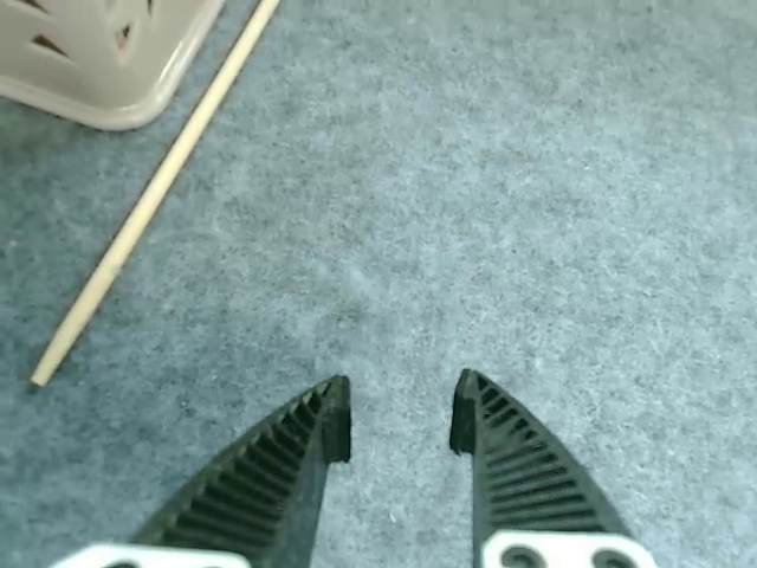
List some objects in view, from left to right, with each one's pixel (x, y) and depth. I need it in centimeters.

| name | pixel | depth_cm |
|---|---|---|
| beige plastic basket | [99, 64] | 15.9 |
| wooden stick | [102, 278] | 15.9 |

